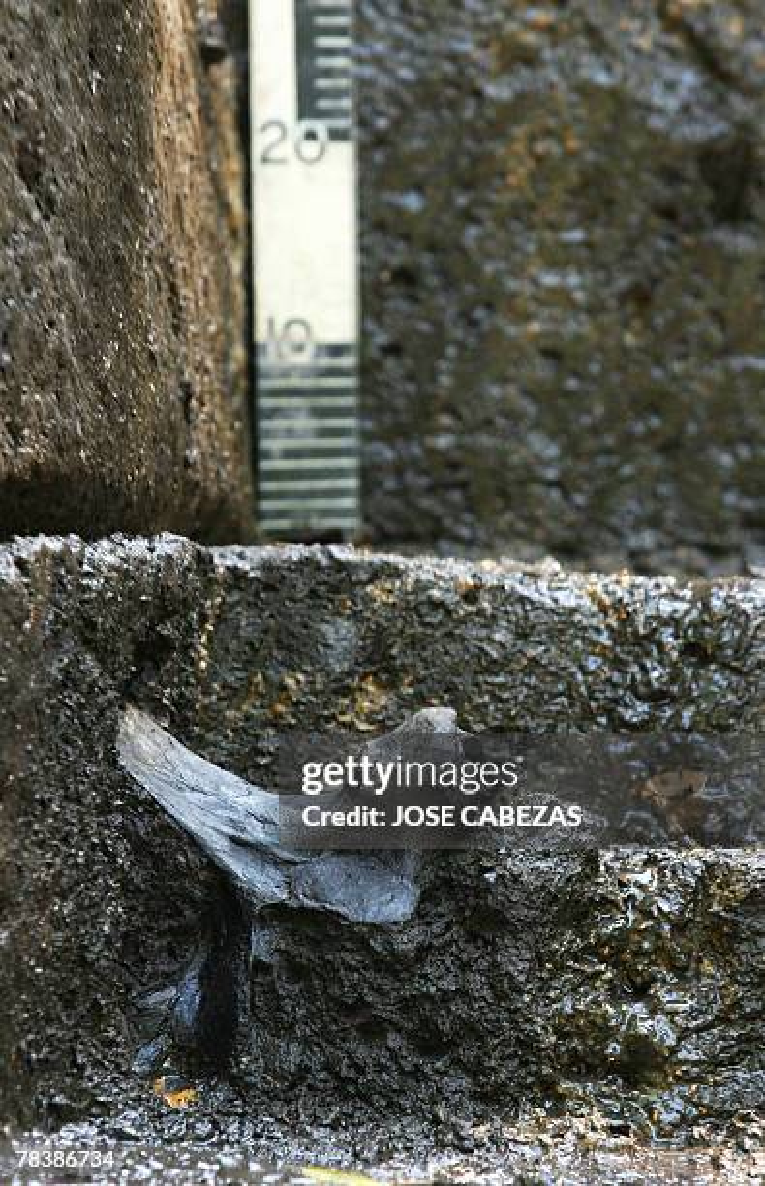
I want to know how far the gray bone fragment at (254, 832) is from the camera. -> 108.7cm.
The gray bone fragment at (254, 832) — how wide is it in reality? -> Something like 15.0cm.
